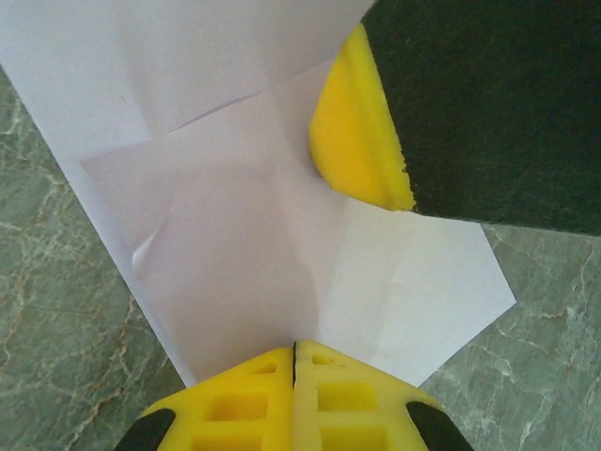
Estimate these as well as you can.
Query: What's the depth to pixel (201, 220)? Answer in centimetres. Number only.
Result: 8.9
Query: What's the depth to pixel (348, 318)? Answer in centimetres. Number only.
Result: 10.0
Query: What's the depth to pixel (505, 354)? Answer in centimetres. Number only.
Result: 11.8
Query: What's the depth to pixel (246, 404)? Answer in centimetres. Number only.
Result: 7.2
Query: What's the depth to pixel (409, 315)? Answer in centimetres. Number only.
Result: 10.7
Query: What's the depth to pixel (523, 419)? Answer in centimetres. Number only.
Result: 11.9
